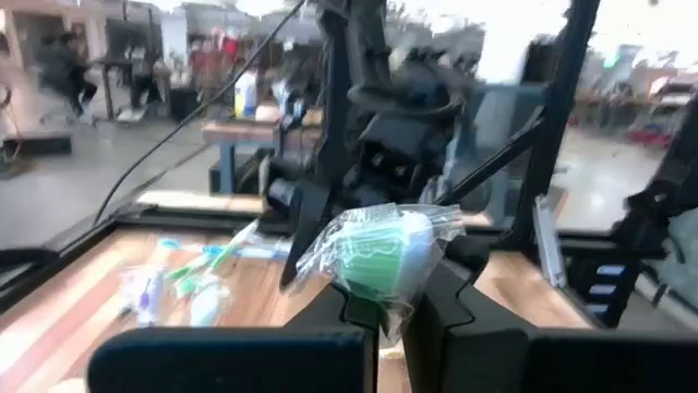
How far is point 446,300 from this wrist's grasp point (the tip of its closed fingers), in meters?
0.04

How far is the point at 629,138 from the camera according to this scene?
4102 millimetres

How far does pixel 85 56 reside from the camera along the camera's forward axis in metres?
4.12

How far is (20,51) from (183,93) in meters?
1.60

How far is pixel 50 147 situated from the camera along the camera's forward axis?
3.78m

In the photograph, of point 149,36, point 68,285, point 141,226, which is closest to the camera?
point 68,285

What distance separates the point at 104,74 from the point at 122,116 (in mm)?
510

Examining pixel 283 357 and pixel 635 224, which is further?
pixel 635 224

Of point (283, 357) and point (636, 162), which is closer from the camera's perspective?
point (283, 357)

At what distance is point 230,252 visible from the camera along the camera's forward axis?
54.7cm

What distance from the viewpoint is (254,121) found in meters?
1.82

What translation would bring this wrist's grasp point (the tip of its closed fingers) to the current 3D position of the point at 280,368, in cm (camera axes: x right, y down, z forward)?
(-1.7, -0.2, -7.4)

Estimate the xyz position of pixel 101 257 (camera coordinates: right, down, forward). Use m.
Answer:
(-0.384, 0.088, 0.538)

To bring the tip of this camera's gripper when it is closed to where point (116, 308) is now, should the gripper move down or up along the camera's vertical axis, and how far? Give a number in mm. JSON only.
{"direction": "down", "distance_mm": 115}

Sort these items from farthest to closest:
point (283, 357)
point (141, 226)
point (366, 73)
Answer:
point (141, 226) → point (366, 73) → point (283, 357)

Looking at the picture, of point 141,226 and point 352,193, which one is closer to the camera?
point 352,193

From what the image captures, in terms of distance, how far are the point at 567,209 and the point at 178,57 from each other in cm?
459.0

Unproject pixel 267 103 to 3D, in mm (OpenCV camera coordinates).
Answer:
(-477, -549, 2011)

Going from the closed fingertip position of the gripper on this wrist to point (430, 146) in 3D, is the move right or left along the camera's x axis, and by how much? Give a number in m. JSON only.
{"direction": "right", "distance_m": 0.055}

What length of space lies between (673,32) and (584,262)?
4749 mm

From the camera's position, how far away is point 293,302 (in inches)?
18.39

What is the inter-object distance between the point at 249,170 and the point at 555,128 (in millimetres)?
1663

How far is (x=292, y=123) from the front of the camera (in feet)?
5.60

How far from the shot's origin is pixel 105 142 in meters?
4.27

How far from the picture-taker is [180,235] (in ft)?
2.01

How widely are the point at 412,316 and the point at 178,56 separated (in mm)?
5016

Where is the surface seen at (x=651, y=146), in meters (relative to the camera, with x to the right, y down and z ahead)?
(3.464, -0.608, 4.029)
